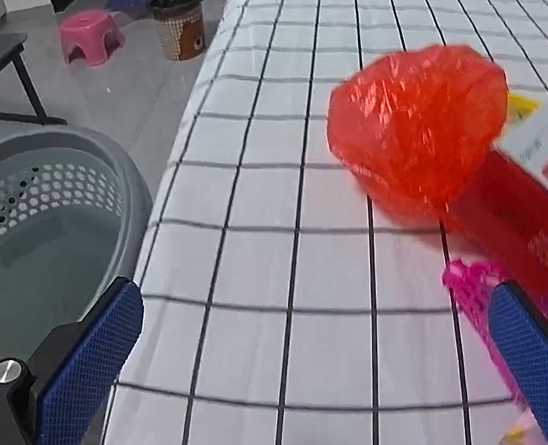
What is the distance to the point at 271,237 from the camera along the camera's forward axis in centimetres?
22.5

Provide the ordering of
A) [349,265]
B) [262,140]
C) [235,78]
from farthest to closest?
[235,78], [262,140], [349,265]

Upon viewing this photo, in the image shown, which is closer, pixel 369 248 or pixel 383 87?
pixel 383 87

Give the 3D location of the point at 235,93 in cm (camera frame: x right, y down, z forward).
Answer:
(-2.9, -9.4, 30.6)

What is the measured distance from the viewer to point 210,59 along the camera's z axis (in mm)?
352

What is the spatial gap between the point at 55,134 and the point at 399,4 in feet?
1.17

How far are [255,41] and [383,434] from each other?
12.61 inches

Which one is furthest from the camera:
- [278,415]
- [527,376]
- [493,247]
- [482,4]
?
[482,4]

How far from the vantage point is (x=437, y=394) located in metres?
0.16

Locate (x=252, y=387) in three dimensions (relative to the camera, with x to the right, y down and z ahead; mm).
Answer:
(-10, 71, 176)

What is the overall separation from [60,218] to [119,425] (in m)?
0.30

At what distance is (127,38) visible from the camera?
1973 mm

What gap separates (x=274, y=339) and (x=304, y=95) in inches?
7.09

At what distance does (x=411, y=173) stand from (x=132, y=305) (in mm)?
133

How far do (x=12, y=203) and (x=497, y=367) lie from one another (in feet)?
1.41

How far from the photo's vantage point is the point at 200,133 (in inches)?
11.08

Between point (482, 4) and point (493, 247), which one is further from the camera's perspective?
point (482, 4)

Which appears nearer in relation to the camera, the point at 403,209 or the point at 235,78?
the point at 403,209

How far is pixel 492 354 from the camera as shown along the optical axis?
0.553 feet

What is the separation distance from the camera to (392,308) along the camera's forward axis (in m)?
0.19

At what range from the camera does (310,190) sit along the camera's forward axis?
0.796ft

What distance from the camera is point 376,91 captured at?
189mm

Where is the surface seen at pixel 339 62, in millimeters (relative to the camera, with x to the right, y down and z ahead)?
(51, -126, 322)
